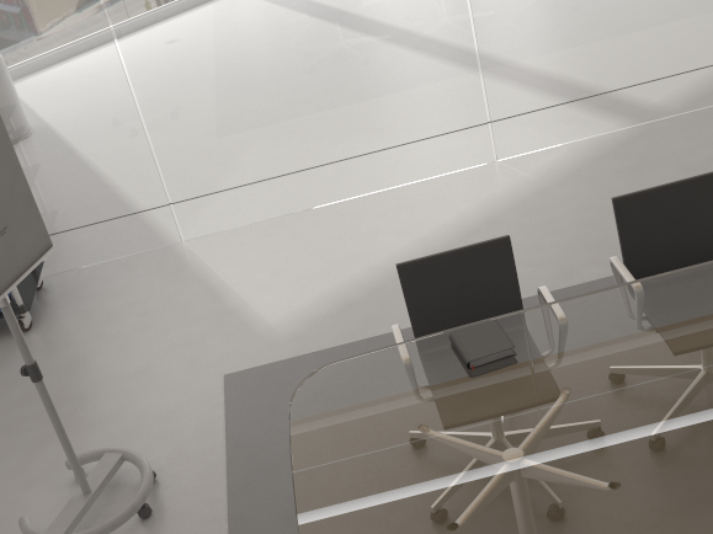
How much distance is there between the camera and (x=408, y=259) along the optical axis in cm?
558

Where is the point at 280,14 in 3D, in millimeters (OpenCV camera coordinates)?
(-406, -1344, 5789)

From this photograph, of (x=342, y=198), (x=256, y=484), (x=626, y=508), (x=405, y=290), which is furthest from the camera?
(x=342, y=198)

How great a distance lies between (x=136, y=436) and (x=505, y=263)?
186 cm

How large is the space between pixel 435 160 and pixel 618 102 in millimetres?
1099

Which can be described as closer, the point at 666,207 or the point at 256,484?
the point at 666,207

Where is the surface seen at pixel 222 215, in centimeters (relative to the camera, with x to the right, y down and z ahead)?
(-77, -30, 629)

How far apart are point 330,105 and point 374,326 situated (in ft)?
5.06

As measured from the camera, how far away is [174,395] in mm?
4959

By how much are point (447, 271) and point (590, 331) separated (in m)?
0.67

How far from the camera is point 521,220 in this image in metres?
5.66

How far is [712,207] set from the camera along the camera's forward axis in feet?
13.2

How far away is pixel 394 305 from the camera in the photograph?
5.22 meters

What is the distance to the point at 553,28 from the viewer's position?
237 inches

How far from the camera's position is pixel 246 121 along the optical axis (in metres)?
6.04

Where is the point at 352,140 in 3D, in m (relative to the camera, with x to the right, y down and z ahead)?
(-0.02, -0.71, 6.18)

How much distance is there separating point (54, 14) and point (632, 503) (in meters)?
4.14

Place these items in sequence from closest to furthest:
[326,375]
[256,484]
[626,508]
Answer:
[626,508], [326,375], [256,484]

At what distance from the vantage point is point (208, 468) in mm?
4444

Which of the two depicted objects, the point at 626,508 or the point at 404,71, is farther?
the point at 404,71

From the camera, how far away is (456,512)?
286cm

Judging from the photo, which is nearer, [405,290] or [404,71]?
[405,290]

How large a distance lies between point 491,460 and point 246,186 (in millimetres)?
3516
